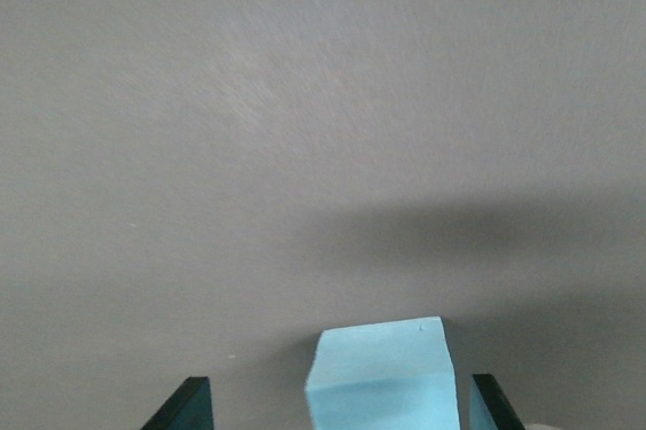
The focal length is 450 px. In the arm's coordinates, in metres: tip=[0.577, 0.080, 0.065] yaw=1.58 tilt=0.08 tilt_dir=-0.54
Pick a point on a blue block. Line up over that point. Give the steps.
Blue block: pixel (386, 415)
Spot straight below the gripper: (345, 393)
Error right in the picture ≈ 0.016 m
Error up in the picture ≈ -0.009 m
Picture right, in the arm's axes = (cos(yaw), sin(yaw)) = (cos(1.58), sin(1.58)) = (-0.009, 1.000)
Picture up, in the arm's axes = (-sin(yaw), cos(yaw)) = (-1.000, -0.009)
Move = error right · picture right + error up · picture up = 0.016 · (-0.009, 1.000) + (-0.009) · (-1.000, -0.009) = (0.009, 0.016) m
New position = tip + move = (0.577, 0.080) + (0.009, 0.016) = (0.586, 0.096) m
Length of the move = √(0.009² + 0.016²) = 0.018 m
Lined up to begin with (within 0.02 m)? 0.018 < 0.02, so yes
